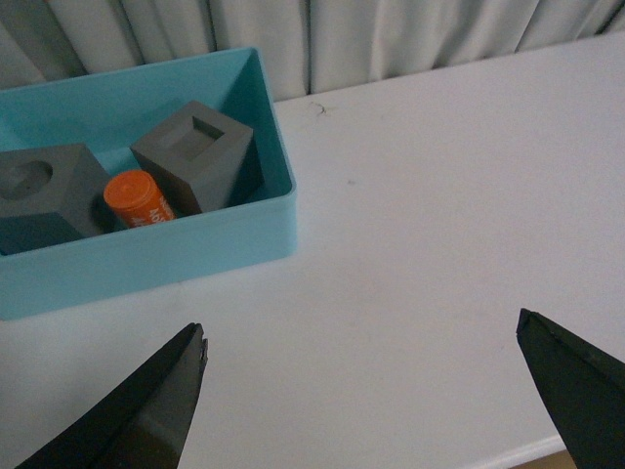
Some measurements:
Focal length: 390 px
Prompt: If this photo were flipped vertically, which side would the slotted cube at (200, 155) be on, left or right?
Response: Left.

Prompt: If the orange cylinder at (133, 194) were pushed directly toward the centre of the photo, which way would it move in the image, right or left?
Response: Right.

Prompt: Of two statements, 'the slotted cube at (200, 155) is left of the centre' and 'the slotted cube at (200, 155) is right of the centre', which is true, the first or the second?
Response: The first.

